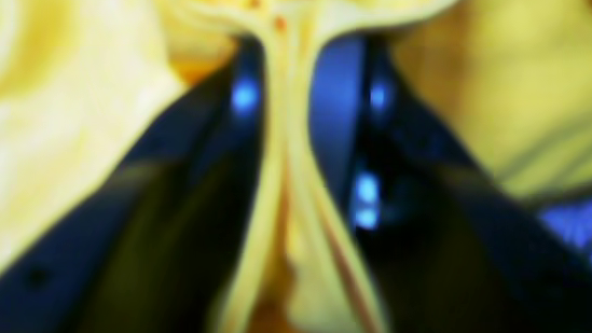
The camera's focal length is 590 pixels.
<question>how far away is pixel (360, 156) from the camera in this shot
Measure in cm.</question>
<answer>About 9.6 cm</answer>
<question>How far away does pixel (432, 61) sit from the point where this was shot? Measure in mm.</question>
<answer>About 157 mm</answer>
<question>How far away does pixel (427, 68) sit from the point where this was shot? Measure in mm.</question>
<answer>About 158 mm</answer>
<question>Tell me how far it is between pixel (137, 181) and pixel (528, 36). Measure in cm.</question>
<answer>About 12.4 cm</answer>
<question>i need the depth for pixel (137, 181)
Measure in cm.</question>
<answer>About 7.6 cm</answer>
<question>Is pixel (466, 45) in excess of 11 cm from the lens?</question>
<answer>Yes</answer>
